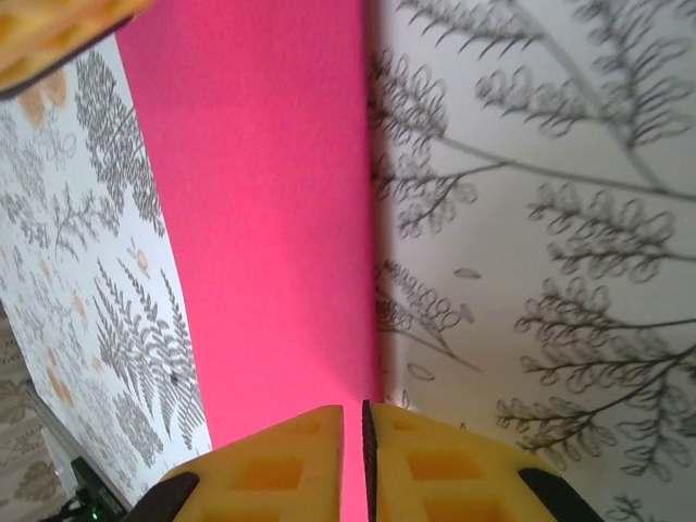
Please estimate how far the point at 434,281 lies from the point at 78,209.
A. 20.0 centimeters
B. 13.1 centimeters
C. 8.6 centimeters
A.
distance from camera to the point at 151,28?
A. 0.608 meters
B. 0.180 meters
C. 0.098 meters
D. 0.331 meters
C.
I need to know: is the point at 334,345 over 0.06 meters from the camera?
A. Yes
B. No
A.
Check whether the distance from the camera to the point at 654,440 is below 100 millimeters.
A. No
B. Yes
B.
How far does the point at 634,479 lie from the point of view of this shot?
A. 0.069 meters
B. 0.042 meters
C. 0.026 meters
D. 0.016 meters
A.
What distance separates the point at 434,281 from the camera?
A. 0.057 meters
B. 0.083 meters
B.
